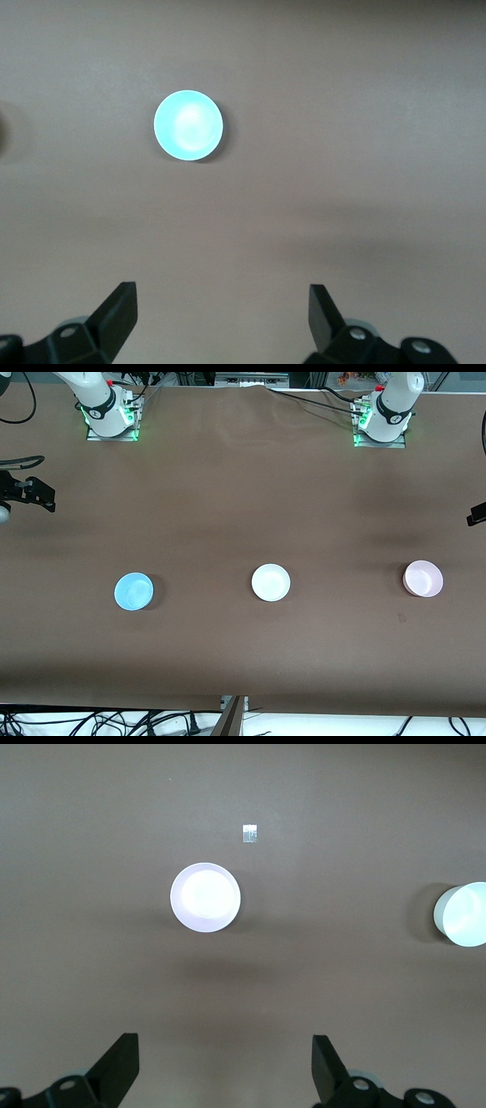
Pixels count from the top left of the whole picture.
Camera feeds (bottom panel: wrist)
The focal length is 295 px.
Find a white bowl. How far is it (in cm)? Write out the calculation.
Location: (463, 914)
Endpoints: (459, 885), (459, 945)
Apparent span = 945 - 885 = 60 px
Real span ~ 11.1 cm
Depth = focal length * real span / apparent span = 295 * 11.1 / 60 = 54.6 cm
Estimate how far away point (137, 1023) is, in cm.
60.1
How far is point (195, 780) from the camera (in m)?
0.50
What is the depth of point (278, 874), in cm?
54.4
